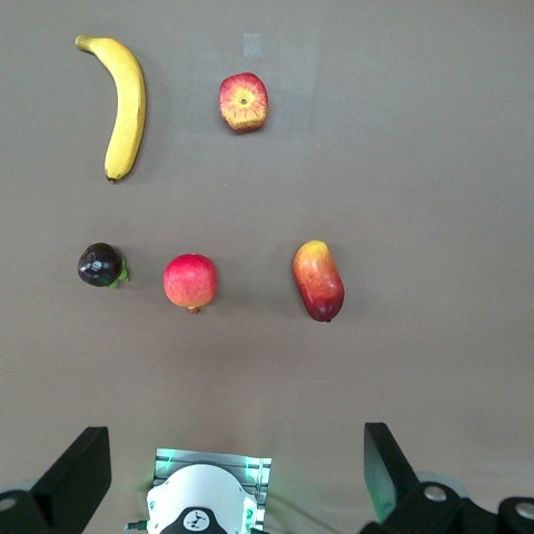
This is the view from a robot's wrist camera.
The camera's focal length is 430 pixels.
the streaked red apple at column 243, row 91 - width = 61 mm
the oblong red-yellow fruit at column 316, row 277 major axis length = 114 mm
grip width for the oblong red-yellow fruit at column 316, row 277 = 62 mm
the oblong red-yellow fruit at column 316, row 277 depth estimate = 607 mm
